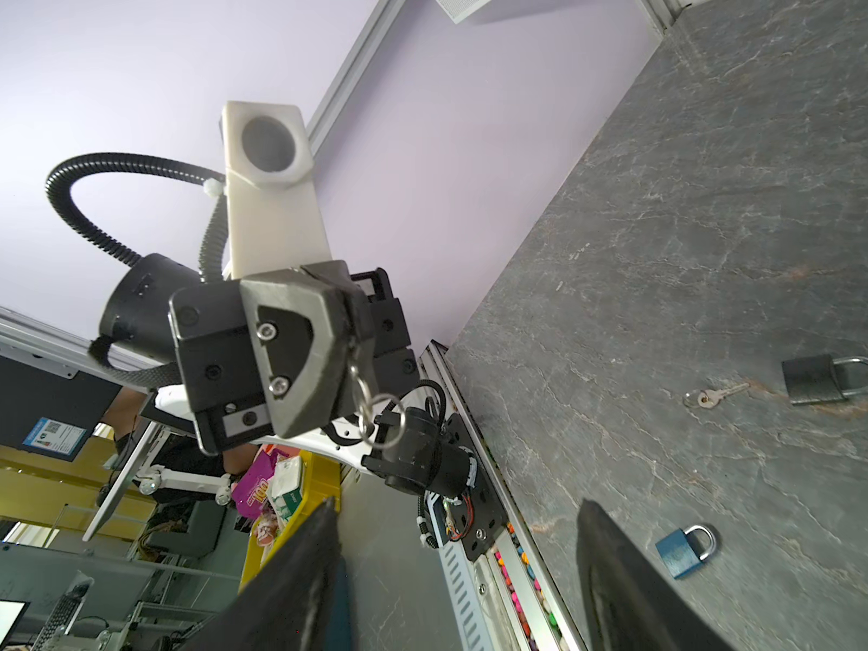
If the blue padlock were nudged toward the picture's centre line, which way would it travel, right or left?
Left.
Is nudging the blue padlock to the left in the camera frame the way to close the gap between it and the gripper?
Yes.
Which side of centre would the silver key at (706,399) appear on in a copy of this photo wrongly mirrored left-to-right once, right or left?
Left.
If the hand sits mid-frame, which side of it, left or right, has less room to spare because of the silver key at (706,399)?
Right.
